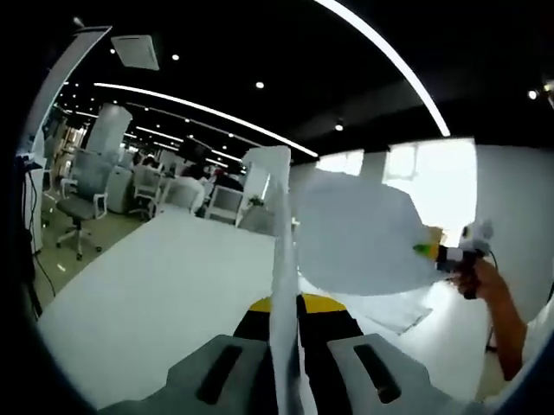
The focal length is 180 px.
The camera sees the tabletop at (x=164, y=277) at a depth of 0.255 meters.
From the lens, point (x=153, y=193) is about 2.508 meters away.
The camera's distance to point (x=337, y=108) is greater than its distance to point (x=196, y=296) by 2.563 meters.
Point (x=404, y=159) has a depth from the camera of 2.730 meters.
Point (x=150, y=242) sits 0.356 meters from the camera.
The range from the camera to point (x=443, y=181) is 1.993 meters.
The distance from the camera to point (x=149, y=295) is 0.185 meters.
